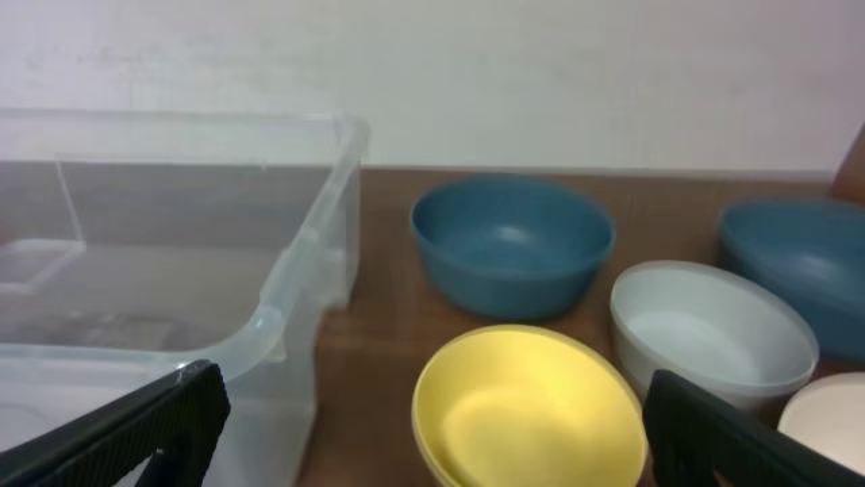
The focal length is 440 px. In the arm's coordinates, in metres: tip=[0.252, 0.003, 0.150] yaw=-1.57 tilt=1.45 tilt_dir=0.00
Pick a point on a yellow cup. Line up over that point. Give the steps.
Yellow cup: at (527, 421)
Spot straight below the gripper: below the image
Offset right in the image ≈ 0.054 m
Offset up in the image ≈ 0.112 m
Image right, in the arm's axes = (cos(yaw), sin(yaw)) = (cos(-1.57), sin(-1.57)) = (0.001, -1.000)
Image up, in the arm's axes = (-sin(yaw), cos(yaw)) = (1.000, 0.001)
Move = offset right * image right + offset up * image up = 0.054 * (0.001, -1.000) + 0.112 * (1.000, 0.001) = (0.112, -0.054) m
Goal = tip + move = (0.252, 0.003) + (0.112, -0.054) = (0.364, -0.051) m
Distance to move = sqrt(0.112^2 + (-0.054)^2) = 0.124 m
Lined up to begin with (within 0.02 m)? 0.124 >= 0.02, so no
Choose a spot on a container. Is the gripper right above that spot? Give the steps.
Container: at (179, 215)
Spot straight below the gripper: below the image
Offset right in the image ≈ -0.239 m
Offset up in the image ≈ 0.295 m
Image right, in the arm's axes = (cos(yaw), sin(yaw)) = (cos(-1.57), sin(-1.57)) = (0.001, -1.000)
Image up, in the arm's axes = (-sin(yaw), cos(yaw)) = (1.000, 0.001)
Move = offset right * image right + offset up * image up = -0.239 * (0.001, -1.000) + 0.295 * (1.000, 0.001) = (0.295, 0.239) m
Goal = tip + move = (0.252, 0.003) + (0.295, 0.239) = (0.547, 0.242) m
Distance to move = sqrt(0.295^2 + 0.239^2) = 0.380 m
Lined up (within 0.02 m)? 0.380 >= 0.02, so no
